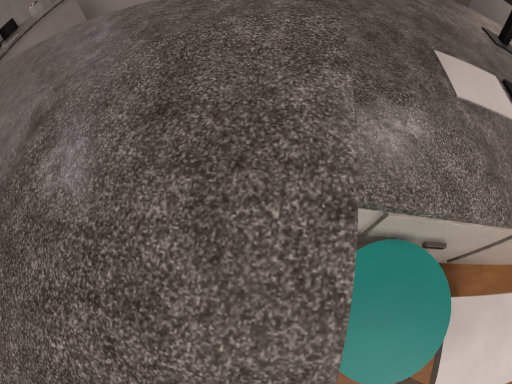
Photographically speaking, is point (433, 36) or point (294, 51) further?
point (433, 36)

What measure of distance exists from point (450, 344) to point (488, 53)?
1.29m

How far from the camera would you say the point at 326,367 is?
0.18 m

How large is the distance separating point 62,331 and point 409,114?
0.78 metres

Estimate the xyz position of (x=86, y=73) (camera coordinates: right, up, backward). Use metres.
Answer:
(-0.398, 0.278, -0.427)

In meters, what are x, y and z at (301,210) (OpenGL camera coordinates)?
(0.048, -0.019, -0.252)

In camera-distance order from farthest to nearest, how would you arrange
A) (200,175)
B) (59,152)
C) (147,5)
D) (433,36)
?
(433,36) > (147,5) > (59,152) > (200,175)

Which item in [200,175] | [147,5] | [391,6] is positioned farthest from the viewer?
[391,6]

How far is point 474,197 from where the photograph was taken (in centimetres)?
39.3

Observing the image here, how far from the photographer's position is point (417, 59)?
59.6 centimetres

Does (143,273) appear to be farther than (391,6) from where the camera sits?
No

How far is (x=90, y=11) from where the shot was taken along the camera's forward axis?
2.63 m

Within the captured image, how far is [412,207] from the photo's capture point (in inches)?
15.81

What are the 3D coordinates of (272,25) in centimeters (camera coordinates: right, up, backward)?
(3.4, 34.2, -41.9)

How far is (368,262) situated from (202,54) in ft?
2.15

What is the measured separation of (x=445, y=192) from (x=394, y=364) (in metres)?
0.49

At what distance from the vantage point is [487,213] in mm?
373

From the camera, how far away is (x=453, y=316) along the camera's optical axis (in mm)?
554

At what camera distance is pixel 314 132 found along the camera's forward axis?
0.29 meters

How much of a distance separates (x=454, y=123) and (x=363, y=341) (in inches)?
25.00

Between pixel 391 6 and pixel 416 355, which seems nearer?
pixel 416 355

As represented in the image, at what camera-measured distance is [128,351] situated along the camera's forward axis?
19.8 centimetres

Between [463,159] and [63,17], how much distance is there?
11.511 ft
